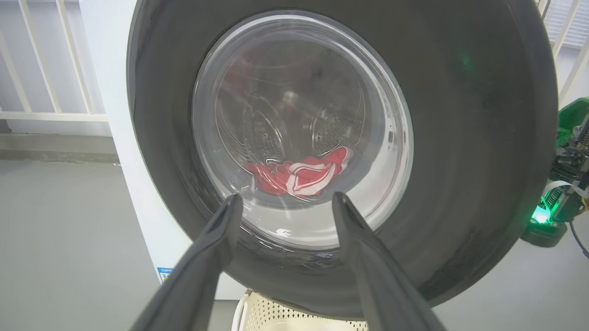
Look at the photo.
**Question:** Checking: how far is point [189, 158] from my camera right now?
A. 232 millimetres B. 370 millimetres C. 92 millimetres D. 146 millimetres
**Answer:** B

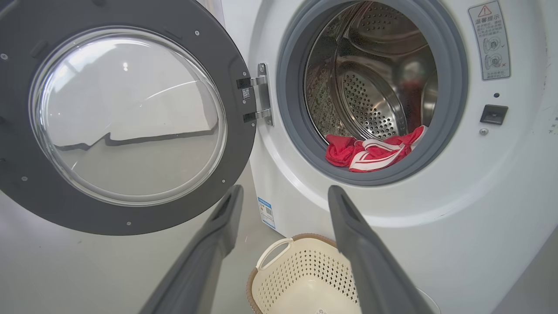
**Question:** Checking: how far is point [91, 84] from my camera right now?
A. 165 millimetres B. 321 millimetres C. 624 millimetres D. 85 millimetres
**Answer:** B

